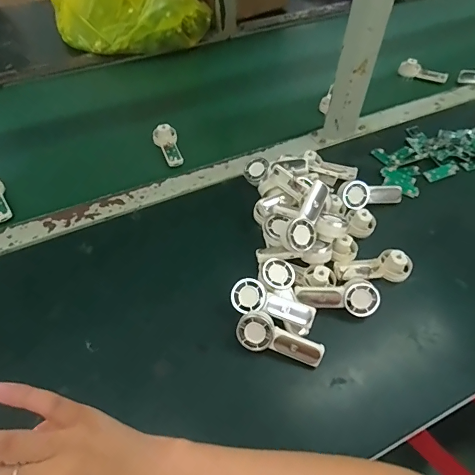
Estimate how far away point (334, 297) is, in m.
0.437
